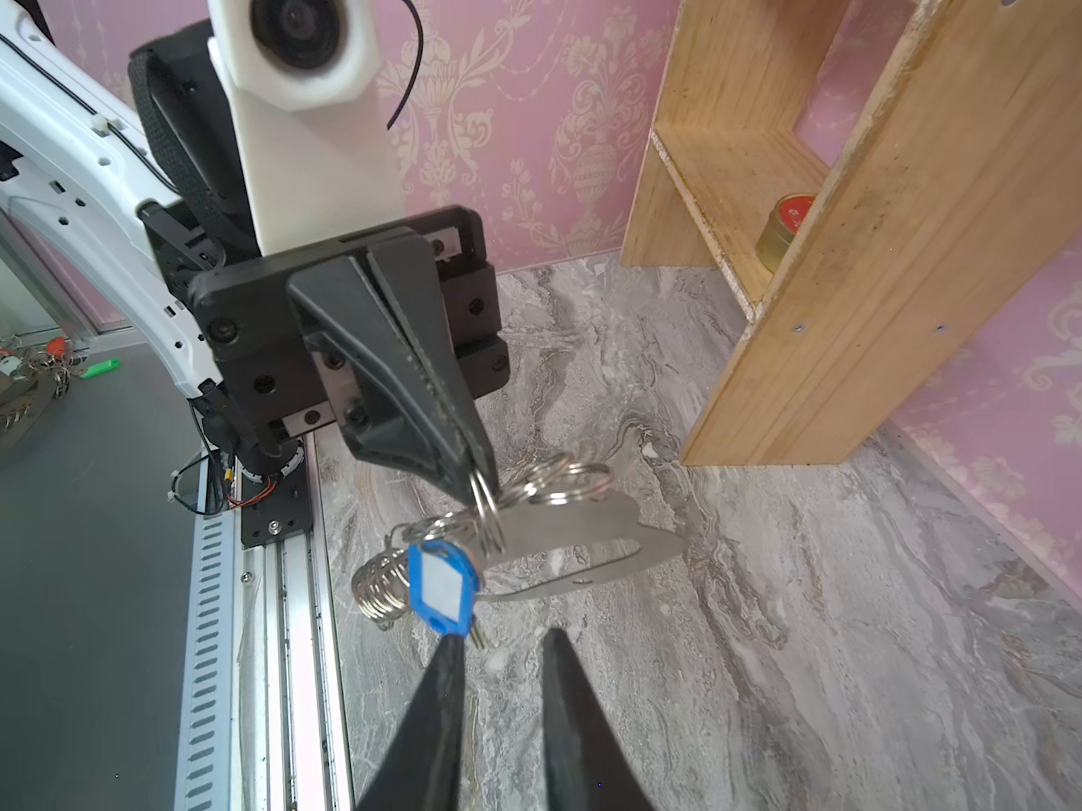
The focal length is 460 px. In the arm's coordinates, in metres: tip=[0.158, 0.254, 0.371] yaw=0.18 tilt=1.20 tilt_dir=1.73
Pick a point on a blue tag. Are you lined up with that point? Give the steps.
Blue tag: at (440, 570)
Going straight down, the gripper lands at: (478, 788)
Error right in the picture ≈ -0.013 m
Error up in the picture ≈ 0.023 m
Picture right, in the arm's axes = (cos(yaw), sin(yaw)) = (cos(0.18), sin(0.18)) = (0.984, 0.179)
Picture up, in the arm's axes = (-sin(yaw), cos(yaw)) = (-0.179, 0.984)
Move = error right · picture right + error up · picture up = -0.013 · (0.984, 0.179) + 0.023 · (-0.179, 0.984) = (-0.017, 0.020) m
Target = tip + move = (0.158, 0.254) + (-0.017, 0.020) = (0.141, 0.274) m
Length of the move = √((-0.017)² + 0.020²) = 0.026 m
Lined up (within 0.02 m)? 0.026 ≥ 0.02, so no
